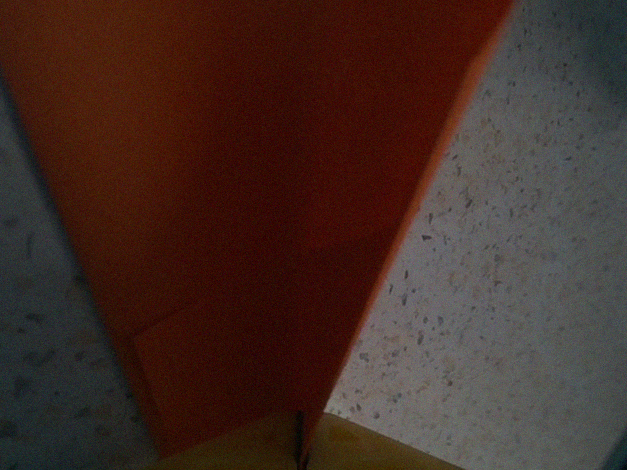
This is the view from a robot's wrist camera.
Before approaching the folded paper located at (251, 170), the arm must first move 10 mm to the left and 52 mm up.
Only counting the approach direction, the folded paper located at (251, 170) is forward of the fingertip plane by 16 mm.
